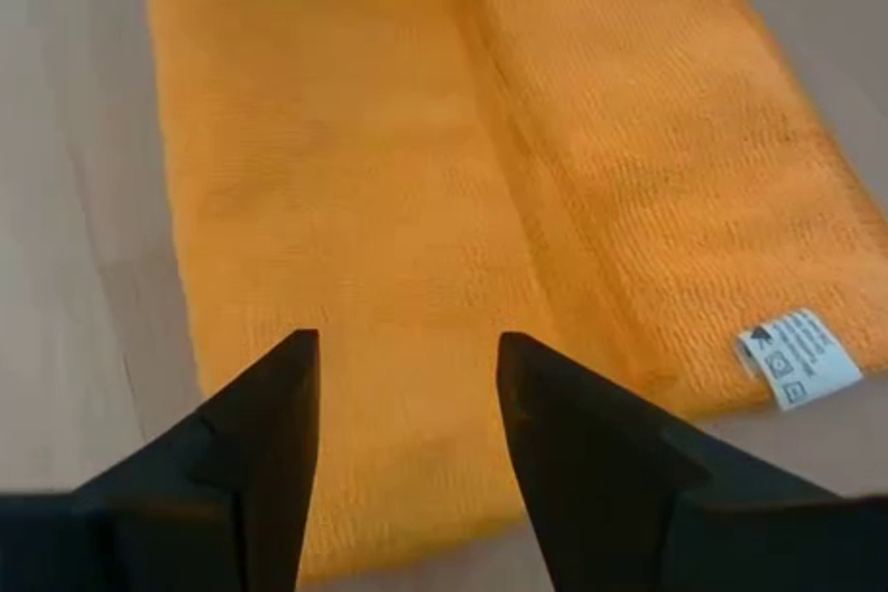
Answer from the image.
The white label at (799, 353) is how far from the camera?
Roughly 16.3 centimetres
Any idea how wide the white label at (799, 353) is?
Roughly 2.3 centimetres
